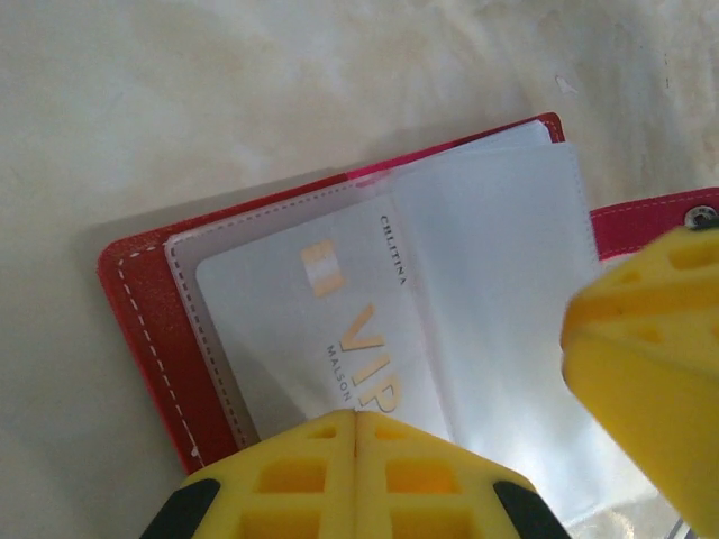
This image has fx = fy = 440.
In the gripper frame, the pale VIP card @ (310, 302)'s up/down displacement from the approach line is 24 millimeters up.
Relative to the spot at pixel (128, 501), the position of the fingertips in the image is higher.
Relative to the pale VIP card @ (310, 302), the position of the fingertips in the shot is lower.
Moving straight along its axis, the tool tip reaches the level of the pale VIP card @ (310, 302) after 14 millimeters.
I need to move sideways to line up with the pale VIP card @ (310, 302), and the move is 10 millimeters left.
